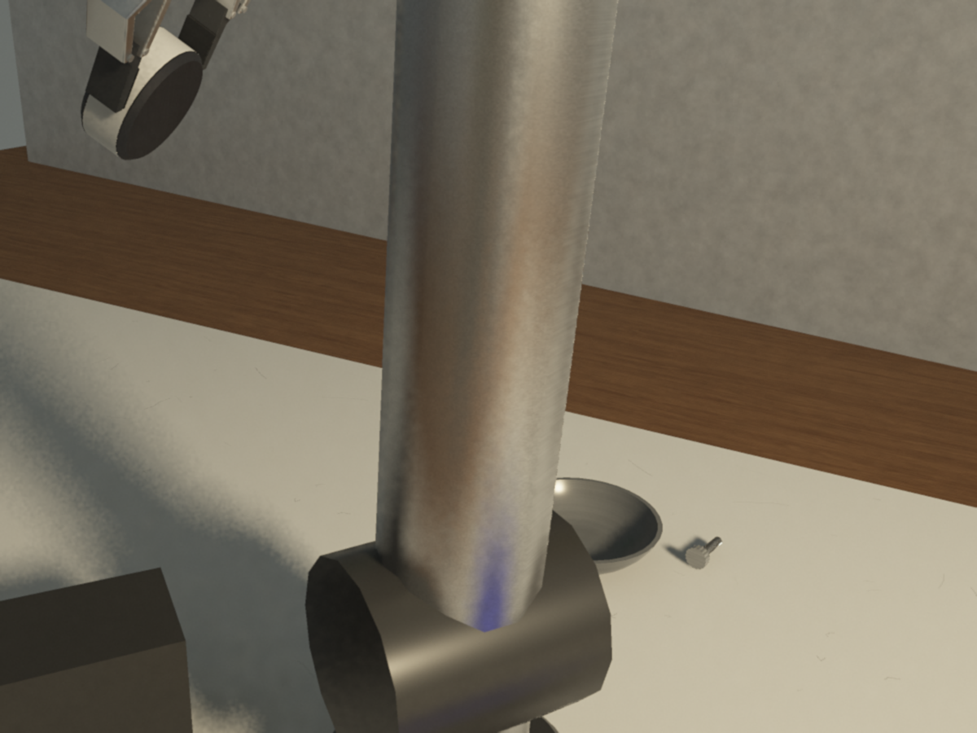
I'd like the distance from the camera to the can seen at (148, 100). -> Roughly 0.61 metres.
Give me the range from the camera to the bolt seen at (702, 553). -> Roughly 0.60 metres.
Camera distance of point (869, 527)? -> Roughly 0.67 metres.
